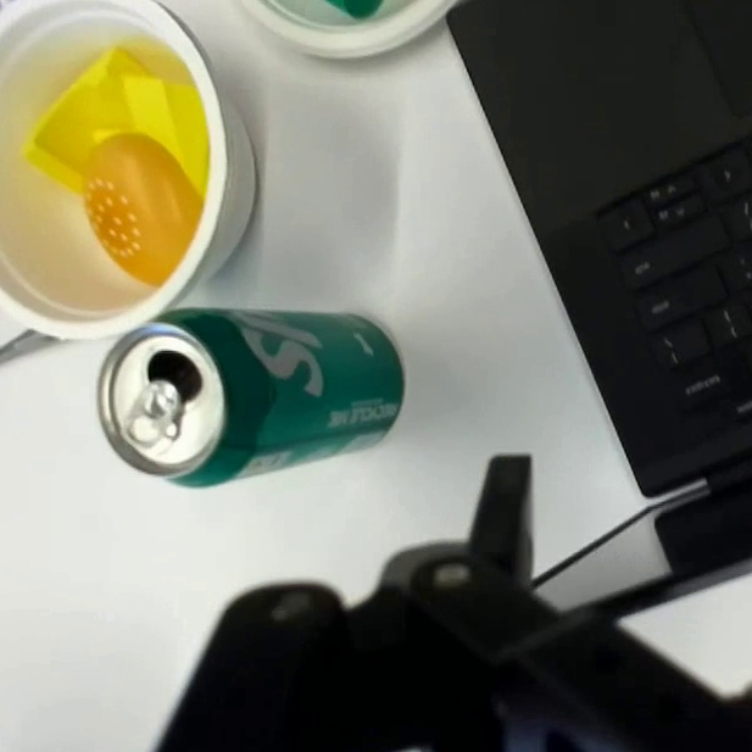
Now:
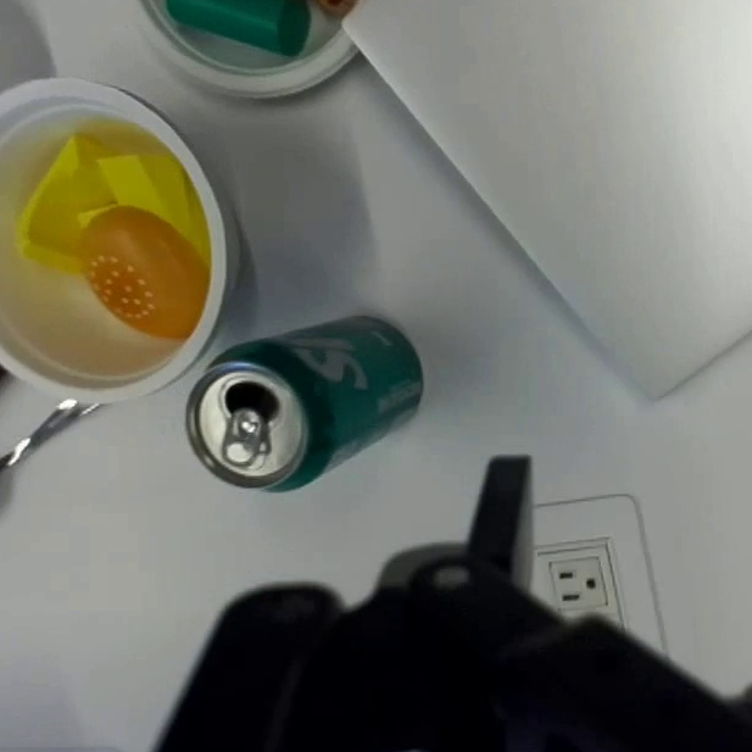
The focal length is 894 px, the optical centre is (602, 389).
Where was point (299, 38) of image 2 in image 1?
[372, 2]
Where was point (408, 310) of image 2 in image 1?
[409, 322]
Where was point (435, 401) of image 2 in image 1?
[408, 432]
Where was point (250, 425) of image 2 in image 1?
[165, 402]
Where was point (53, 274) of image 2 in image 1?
[56, 188]
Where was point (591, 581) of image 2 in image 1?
hidden
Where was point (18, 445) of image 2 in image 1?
out of view
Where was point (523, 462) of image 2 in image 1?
on the gripper
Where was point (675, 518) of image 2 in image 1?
hidden
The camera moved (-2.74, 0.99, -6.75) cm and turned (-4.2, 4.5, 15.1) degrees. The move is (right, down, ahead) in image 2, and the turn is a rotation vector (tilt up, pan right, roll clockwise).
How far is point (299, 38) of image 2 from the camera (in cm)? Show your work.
Match in image 1: (372, 2)
Lens distortion: small
Without the rotation = (372, 2) rotated by (4.2, -4.5, -15.1) degrees = (178, -2)
Parallax in x = 178 - 299 = -121 px
Pixels from centre = 178 - 602 = -424 px
Depth = (focal length * move right - pixels from centre * move ahead) / parallax = (894 * (-2.74) - (-424) * (-6.75)) / (-121) = (-2449.56 - 2862) / (-121) = -5311.56 / (-121) = 43.9 cm
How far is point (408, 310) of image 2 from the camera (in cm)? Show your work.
Match in image 1: (409, 322)
Lens distortion: small
Without the rotation = (409, 322) rotated by (4.2, -4.5, -15.1) degrees = (314, 318)
Parallax in x = 314 - 408 = -94 px
Pixels from centre = 314 - 602 = -288 px
Depth = (focal length * move right - pixels from centre * move ahead) / parallax = (894 * (-2.74) - (-288) * (-6.75)) / (-94) = (-2449.56 - 1944) / (-94) = -4393.56 / (-94) = 46.7 cm
